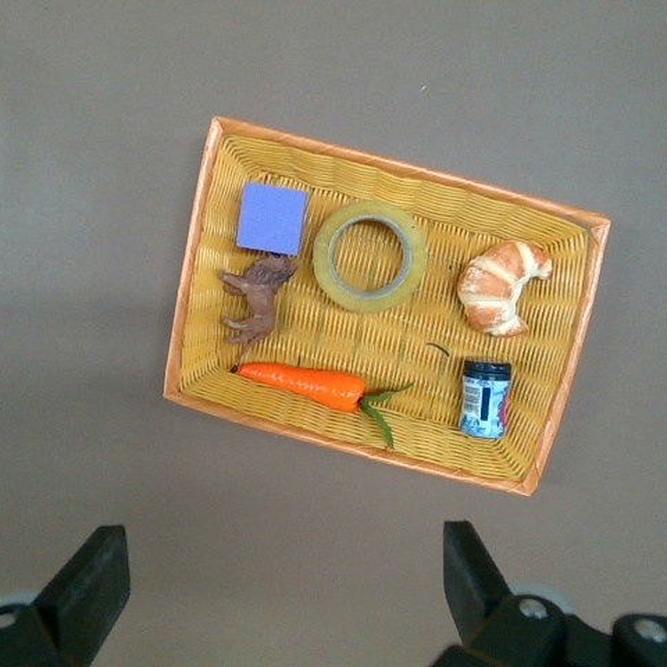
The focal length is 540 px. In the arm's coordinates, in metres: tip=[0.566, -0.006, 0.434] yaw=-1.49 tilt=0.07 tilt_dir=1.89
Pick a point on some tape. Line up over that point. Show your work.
Tape: at (395, 218)
Where the gripper would land: (337, 337)
Error right in the image ≈ 0.061 m
Error up in the image ≈ 0.125 m
Image right, in the arm's axes = (cos(yaw), sin(yaw)) = (cos(-1.49), sin(-1.49)) = (0.081, -0.997)
Image up, in the arm's axes = (-sin(yaw), cos(yaw)) = (0.997, 0.081)
Move = error right × image right + error up × image up = 0.061 × (0.081, -0.997) + 0.125 × (0.997, 0.081) = (0.130, -0.051) m
New position = tip + move = (0.566, -0.006) + (0.130, -0.051) = (0.696, -0.057) m
Distance to move = √(0.130² + (-0.051)²) = 0.140 m
Lined up before the move (within 0.02 m)? 0.140 ≥ 0.02, so no
